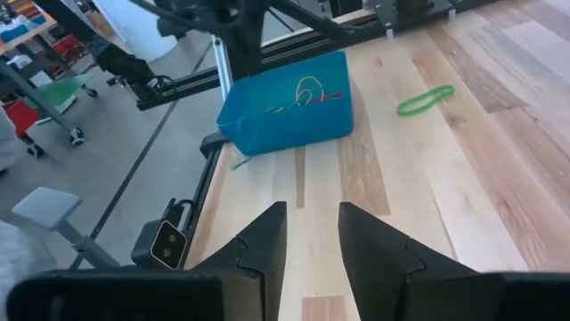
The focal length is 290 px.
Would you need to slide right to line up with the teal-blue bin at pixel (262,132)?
no
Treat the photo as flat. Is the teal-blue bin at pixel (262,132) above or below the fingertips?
The teal-blue bin at pixel (262,132) appears above the fingertips in the photo.
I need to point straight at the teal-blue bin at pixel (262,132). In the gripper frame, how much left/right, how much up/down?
The in-plane displacement from the gripper axis to the teal-blue bin at pixel (262,132) amounts to 1.7in left and 1.7in down.
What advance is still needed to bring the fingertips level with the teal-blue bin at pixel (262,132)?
Along the gripper's pointing direction, the teal-blue bin at pixel (262,132) lies ahead of the fingertips by 10.8in.
